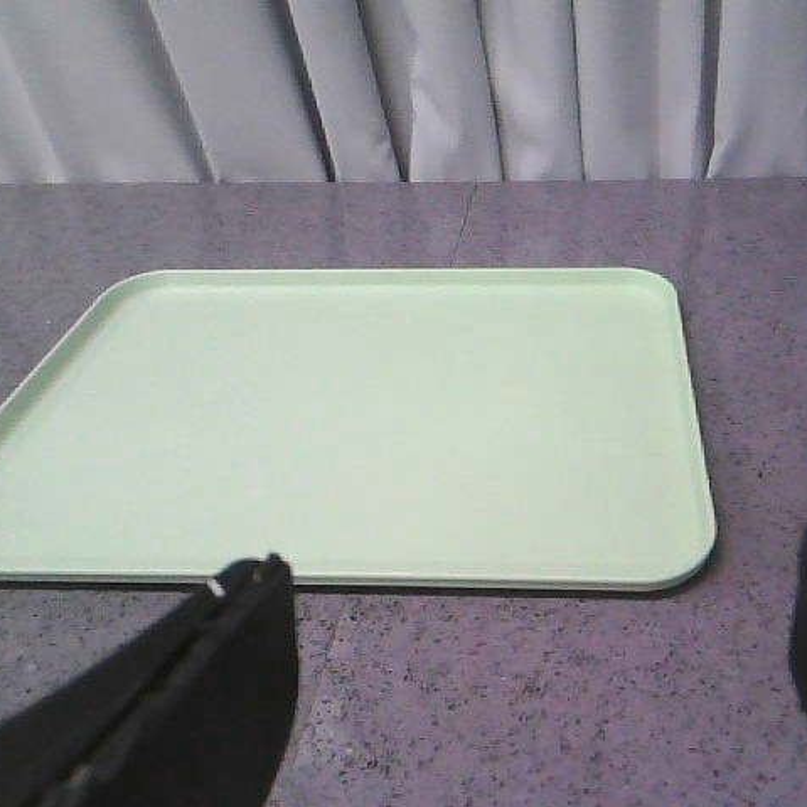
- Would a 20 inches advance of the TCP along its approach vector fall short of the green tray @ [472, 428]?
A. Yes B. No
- B.
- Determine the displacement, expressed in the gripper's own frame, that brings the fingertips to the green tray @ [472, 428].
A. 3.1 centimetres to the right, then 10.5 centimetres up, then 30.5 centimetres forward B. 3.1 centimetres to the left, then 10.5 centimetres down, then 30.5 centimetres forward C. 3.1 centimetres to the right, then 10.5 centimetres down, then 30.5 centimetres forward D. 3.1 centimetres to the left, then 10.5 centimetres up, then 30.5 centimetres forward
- B.
